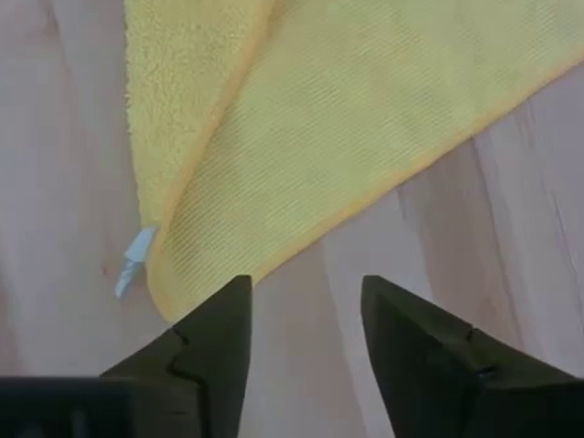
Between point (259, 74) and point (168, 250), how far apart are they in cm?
8.7

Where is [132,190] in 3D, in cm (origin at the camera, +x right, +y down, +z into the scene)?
(-7.0, -1.3, 18.0)

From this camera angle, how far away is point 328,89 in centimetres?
18.7

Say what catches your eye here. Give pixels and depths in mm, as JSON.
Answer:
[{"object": "small white tag", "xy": [138, 261], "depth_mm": 181}]

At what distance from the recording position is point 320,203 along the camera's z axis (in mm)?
187

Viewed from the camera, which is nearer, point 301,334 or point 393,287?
point 393,287

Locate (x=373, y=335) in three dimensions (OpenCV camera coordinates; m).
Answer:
(0.018, 0.026, 0.096)

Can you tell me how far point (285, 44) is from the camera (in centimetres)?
18.5

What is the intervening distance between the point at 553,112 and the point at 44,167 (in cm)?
22.7

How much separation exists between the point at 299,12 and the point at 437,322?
6.11 inches

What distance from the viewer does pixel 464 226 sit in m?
0.19

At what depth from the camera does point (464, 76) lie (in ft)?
0.63

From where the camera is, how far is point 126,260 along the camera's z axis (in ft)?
0.59

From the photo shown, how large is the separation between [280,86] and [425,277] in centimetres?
10.7

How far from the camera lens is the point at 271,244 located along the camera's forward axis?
0.18 m

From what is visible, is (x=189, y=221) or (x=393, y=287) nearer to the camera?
(x=393, y=287)

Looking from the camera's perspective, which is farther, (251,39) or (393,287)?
(251,39)

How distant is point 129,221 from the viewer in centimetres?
18.0
